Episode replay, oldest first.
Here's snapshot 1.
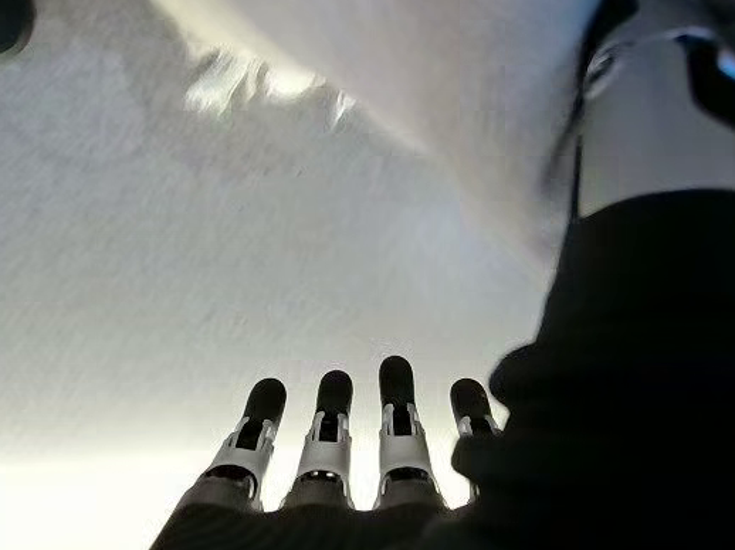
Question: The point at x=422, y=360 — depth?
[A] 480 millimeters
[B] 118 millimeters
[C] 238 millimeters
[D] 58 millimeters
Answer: [A] 480 millimeters

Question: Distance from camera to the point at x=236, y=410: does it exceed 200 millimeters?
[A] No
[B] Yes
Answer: [B] Yes

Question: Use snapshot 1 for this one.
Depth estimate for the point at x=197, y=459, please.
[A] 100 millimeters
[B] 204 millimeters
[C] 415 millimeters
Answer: [C] 415 millimeters

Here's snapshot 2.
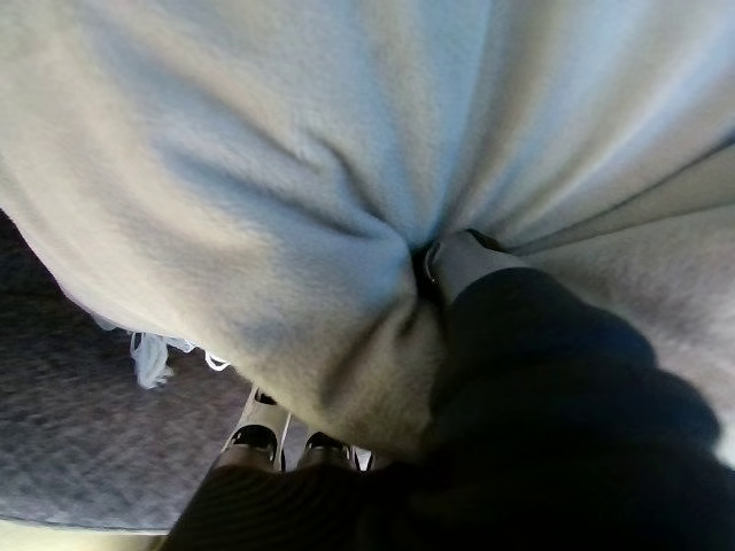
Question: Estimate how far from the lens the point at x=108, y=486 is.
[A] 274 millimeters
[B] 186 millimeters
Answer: [B] 186 millimeters

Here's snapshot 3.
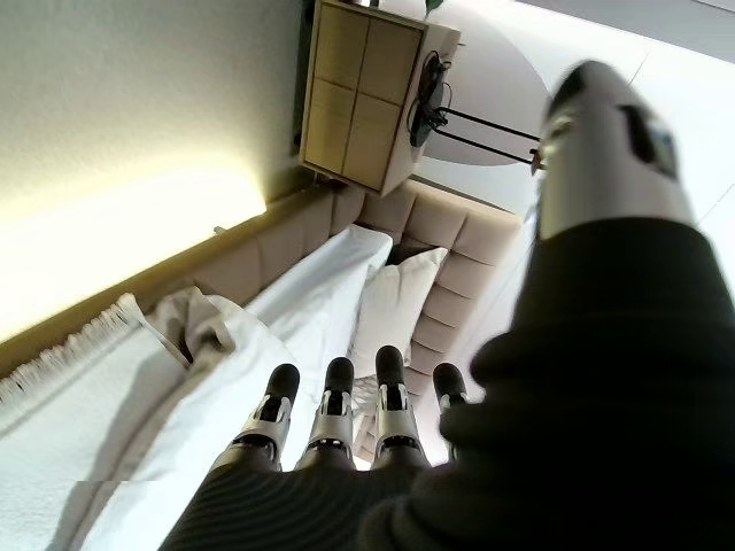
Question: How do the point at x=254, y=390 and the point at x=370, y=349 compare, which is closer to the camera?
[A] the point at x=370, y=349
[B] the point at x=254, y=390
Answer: [B] the point at x=254, y=390

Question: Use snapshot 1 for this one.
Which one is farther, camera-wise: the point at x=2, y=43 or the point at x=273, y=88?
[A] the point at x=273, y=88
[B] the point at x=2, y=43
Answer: [A] the point at x=273, y=88

